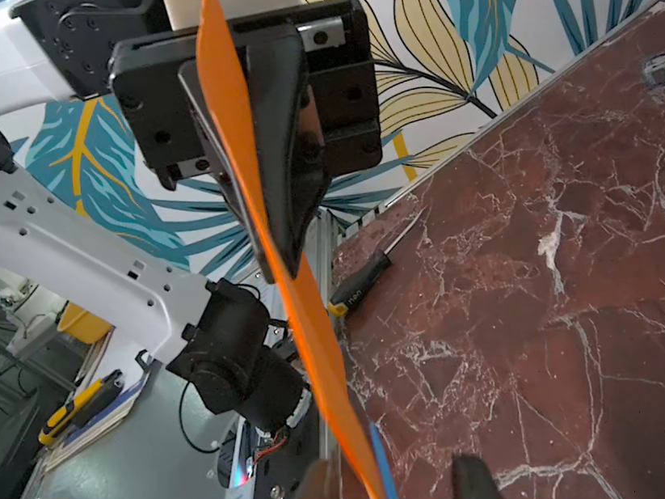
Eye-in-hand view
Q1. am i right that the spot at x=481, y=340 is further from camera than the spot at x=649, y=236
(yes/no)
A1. yes

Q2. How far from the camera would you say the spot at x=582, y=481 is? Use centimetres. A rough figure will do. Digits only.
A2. 35

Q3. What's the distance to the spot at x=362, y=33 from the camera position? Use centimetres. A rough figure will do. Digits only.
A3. 22

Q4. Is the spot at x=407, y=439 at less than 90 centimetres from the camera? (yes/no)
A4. yes

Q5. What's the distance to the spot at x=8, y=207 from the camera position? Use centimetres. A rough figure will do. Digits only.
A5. 45

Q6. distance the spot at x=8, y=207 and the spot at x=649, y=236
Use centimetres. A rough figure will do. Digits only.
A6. 50

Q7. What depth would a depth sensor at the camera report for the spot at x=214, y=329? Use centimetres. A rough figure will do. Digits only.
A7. 50

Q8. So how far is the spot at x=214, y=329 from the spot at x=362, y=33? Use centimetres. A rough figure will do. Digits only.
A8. 34

